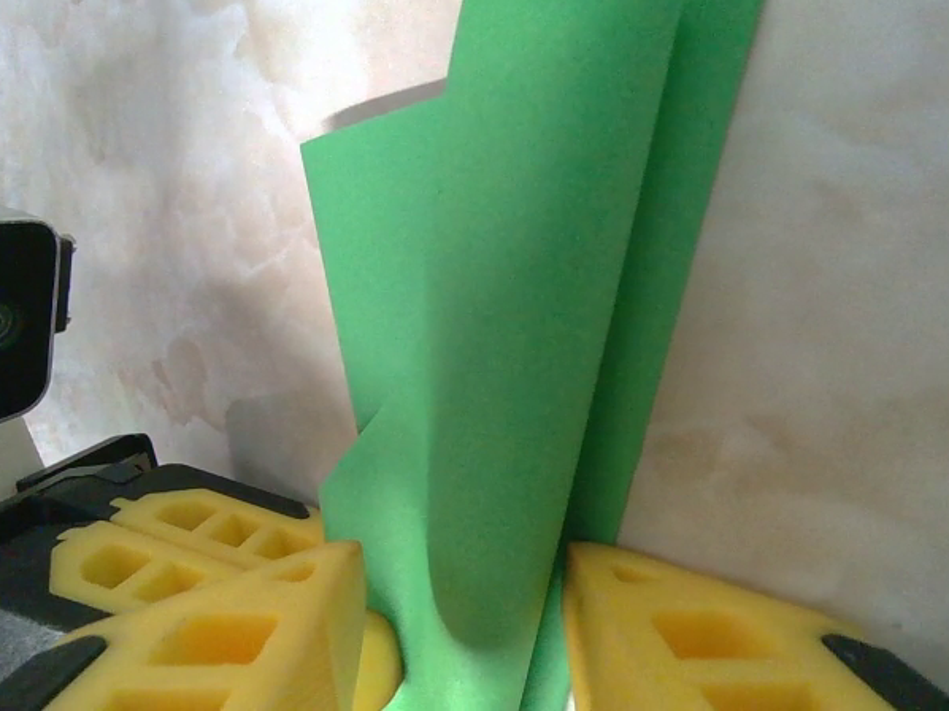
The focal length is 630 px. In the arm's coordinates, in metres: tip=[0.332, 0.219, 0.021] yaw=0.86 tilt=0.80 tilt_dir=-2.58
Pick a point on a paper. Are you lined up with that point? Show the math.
Paper: at (473, 210)
Going straight down, the gripper lands at: (469, 572)
Offset right in the picture ≈ 0.005 m
Offset up in the picture ≈ 0.053 m
Picture right, in the arm's axes = (cos(yaw), sin(yaw)) = (cos(0.86), sin(0.86)) = (0.652, 0.758)
Picture up, in the arm's axes = (-sin(yaw), cos(yaw)) = (-0.758, 0.652)
Move = offset right * picture right + offset up * picture up = 0.005 * (0.652, 0.758) + 0.053 * (-0.758, 0.652) = (-0.037, 0.038) m
New position = tip + move = (0.332, 0.219) + (-0.037, 0.038) = (0.295, 0.257) m
Length of the move = sqrt((-0.037)^2 + 0.038^2) = 0.053 m
Lined up (within 0.02 m)? 0.053 >= 0.02, so no
